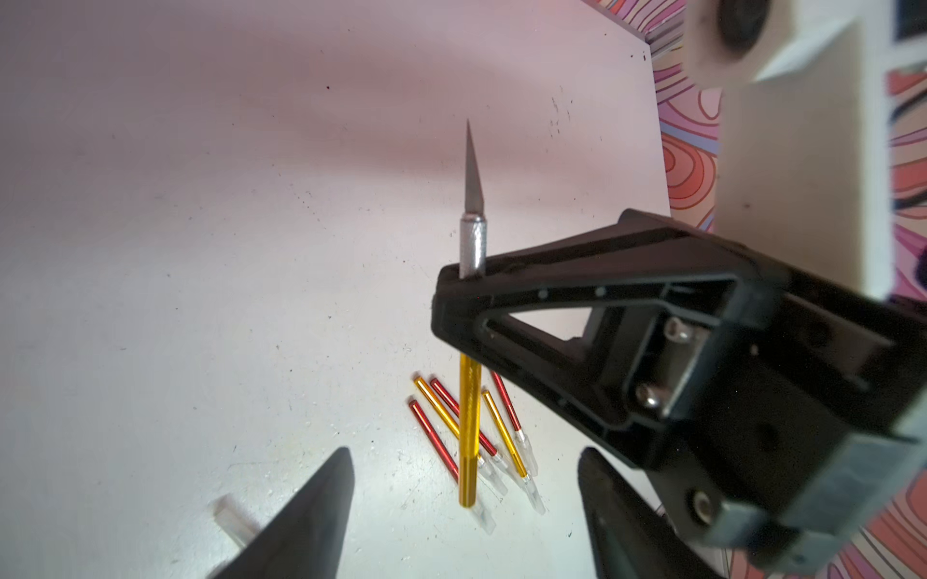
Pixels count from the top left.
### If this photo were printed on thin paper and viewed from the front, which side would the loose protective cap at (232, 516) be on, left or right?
Left

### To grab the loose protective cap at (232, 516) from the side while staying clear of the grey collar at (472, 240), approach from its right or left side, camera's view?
Left

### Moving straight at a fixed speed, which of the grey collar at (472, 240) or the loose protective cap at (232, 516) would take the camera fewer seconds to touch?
The grey collar

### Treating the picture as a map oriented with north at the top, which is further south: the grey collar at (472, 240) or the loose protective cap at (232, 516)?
The loose protective cap

